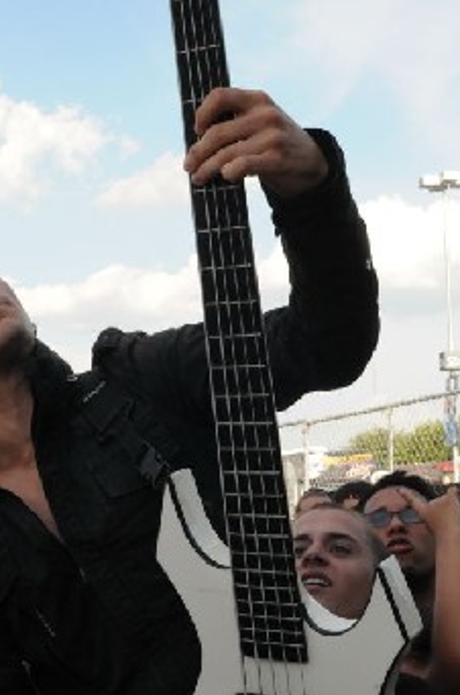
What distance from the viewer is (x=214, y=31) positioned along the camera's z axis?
2.46 meters

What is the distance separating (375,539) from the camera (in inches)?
150

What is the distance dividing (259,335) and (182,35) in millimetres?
600

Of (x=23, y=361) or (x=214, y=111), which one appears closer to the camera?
(x=214, y=111)

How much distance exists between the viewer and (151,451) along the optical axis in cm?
252

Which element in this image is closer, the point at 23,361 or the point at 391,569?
the point at 391,569

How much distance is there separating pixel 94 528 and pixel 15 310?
51 cm

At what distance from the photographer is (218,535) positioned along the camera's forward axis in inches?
101

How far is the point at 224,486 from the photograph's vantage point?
242cm

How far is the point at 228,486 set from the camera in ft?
7.92

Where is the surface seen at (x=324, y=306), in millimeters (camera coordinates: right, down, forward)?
(177, -75, 2385)

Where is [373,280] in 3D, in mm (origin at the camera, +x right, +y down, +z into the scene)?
(271, -126, 2414)

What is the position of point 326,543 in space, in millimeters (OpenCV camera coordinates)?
(280, 565, 3638)

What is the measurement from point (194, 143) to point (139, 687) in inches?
41.7

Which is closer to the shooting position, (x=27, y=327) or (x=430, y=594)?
(x=27, y=327)

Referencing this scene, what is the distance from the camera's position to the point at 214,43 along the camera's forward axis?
2.45 metres

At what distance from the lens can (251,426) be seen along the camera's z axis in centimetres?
240

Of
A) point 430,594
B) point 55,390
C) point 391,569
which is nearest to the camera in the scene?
point 391,569

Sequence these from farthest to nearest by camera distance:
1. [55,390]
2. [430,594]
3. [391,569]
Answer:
[430,594] > [55,390] > [391,569]

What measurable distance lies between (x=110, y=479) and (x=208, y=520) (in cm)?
22

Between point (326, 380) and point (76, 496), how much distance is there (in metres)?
0.55

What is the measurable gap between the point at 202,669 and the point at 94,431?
1.80 feet

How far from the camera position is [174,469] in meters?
2.55
